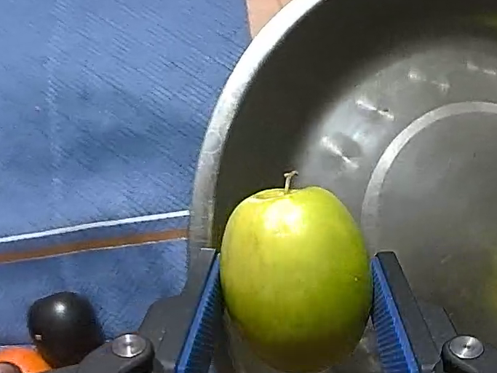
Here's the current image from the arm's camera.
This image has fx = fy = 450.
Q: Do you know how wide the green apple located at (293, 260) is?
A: About 38 mm
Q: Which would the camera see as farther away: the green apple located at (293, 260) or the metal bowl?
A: The metal bowl
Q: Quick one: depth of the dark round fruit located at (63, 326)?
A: About 132 mm
